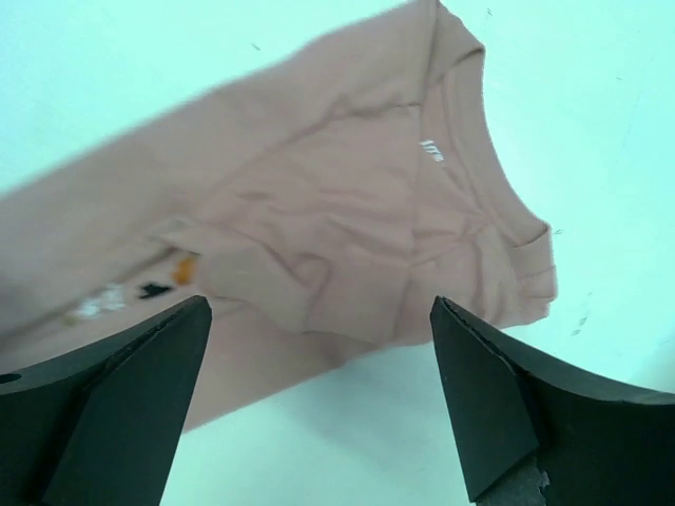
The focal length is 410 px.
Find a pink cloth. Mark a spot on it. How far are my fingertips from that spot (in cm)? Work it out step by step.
Where the fingertips would meet: at (320, 305), depth ≈ 14.9 cm
Pink cloth: at (339, 194), depth ≈ 30.8 cm
Ahead = object depth - fingertip depth = 30.8 - 14.9 = 15.9 cm
Right of the fingertips ≈ 0.7 cm
Down from the fingertips ≈ -6.5 cm
Distance = √(ahead² + right² + down²) = √(15.9² + 0.7² + (-6.5)²) = 17.2 cm
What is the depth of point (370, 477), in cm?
31.6
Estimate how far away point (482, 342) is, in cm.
9.9
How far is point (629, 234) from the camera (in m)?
0.286
